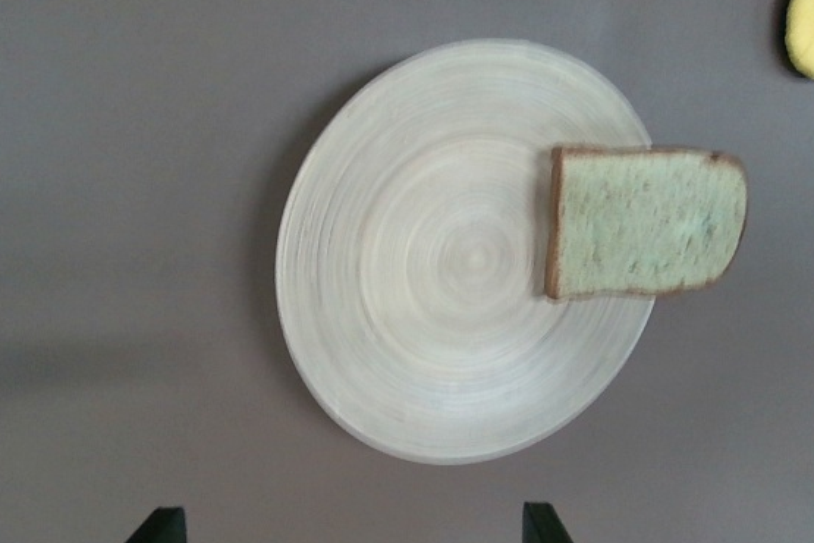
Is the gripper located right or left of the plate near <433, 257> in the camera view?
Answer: left
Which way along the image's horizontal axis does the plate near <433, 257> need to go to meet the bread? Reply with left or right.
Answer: right
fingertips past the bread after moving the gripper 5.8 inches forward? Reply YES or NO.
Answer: NO
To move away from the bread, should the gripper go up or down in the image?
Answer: down
